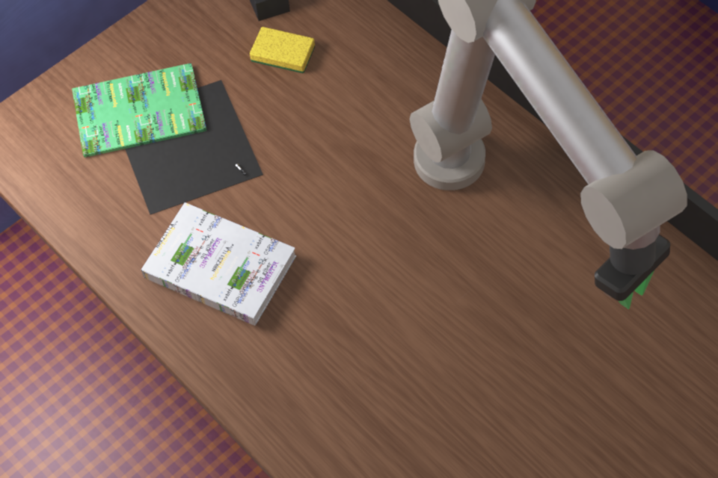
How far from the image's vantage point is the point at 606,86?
3.42 m

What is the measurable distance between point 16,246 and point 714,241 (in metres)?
1.69

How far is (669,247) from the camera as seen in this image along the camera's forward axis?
82.20 inches

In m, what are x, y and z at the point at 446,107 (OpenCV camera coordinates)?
(0.153, -0.232, 2.354)

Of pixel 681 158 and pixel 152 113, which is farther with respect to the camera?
pixel 681 158

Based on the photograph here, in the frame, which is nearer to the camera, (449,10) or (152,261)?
(449,10)

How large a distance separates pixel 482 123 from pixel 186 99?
61.7 centimetres

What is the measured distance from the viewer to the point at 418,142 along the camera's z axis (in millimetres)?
2516

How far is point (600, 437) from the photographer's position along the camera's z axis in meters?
2.29

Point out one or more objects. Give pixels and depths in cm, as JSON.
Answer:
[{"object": "sponge", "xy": [282, 50], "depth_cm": 271.4}]

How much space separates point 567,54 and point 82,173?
1.43 meters

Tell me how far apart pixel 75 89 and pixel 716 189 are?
1.55 metres

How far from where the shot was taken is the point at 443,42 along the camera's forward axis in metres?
2.73

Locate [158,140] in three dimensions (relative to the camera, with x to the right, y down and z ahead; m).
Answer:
(-0.394, -0.195, 2.638)

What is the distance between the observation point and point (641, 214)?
1.91m

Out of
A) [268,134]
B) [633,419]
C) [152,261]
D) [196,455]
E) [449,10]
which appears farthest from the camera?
[196,455]

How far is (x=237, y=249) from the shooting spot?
97.43 inches

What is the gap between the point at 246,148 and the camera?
262.5 cm
